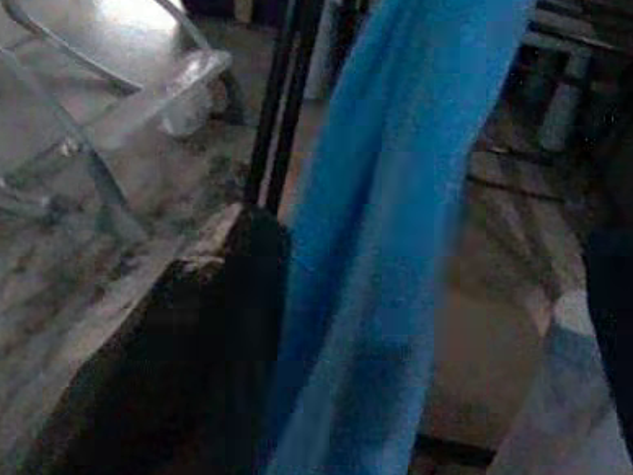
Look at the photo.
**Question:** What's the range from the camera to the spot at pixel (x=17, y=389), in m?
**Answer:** 0.828 metres

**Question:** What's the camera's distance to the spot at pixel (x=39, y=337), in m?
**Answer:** 0.883 metres

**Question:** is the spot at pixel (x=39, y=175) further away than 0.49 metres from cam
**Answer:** Yes

